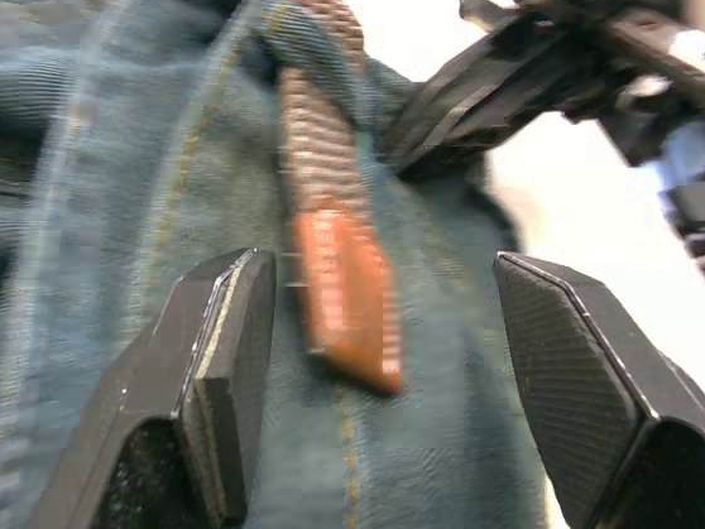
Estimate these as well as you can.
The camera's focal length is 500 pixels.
how far away is the surface at (96, 196) from the surface at (526, 43)
=> 132 millimetres
Compare the surface at (96, 196) with the surface at (595, 59): which one is closer to the camera?
=> the surface at (96, 196)
The surface at (526, 43) nearer to the lens than the surface at (87, 87)? Return a boolean.
=> false
The surface at (384, 427) is how far from the camera?
=> 101 millimetres
Distance of the surface at (259, 133) from the lens?
=> 118 millimetres
How far away does the surface at (401, 142) sit from the point where this was shot?
=> 155 millimetres
Distance from the surface at (401, 142) to the surface at (595, 59)?
=> 67 millimetres
